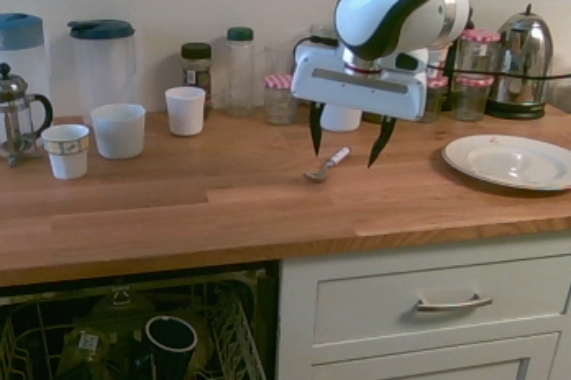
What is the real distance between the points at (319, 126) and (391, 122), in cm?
11.0
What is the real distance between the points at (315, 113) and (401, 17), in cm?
29.0
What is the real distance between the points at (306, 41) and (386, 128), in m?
0.179
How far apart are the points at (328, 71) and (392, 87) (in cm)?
9.5
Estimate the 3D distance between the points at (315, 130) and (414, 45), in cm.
25.6
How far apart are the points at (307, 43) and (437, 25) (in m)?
0.217
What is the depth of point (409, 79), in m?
0.929
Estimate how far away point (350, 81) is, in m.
0.967
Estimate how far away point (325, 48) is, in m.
0.965
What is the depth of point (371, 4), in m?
0.755
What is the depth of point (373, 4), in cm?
75.4
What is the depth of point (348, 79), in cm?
96.6
